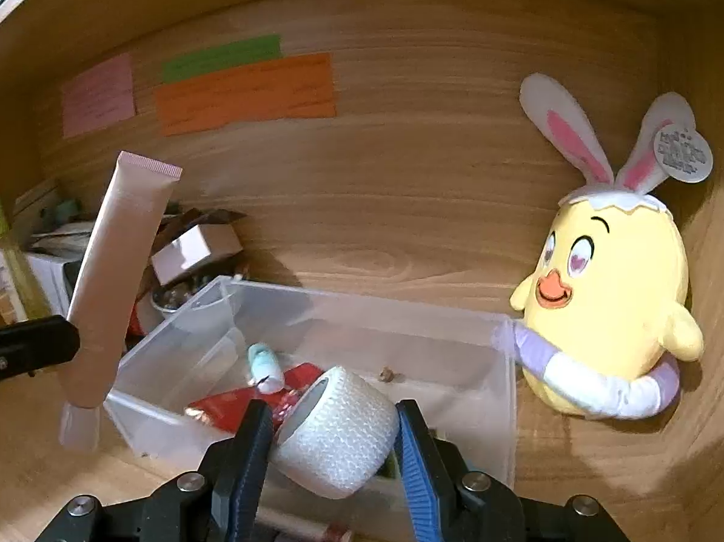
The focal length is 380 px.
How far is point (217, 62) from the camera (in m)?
0.30
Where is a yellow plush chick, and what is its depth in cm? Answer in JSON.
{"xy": [603, 295], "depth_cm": 19.4}
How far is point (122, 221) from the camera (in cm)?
14.8
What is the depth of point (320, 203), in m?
0.37
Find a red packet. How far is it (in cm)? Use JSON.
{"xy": [222, 410], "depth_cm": 26.4}
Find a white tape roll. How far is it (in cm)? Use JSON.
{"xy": [334, 440], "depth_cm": 9.7}
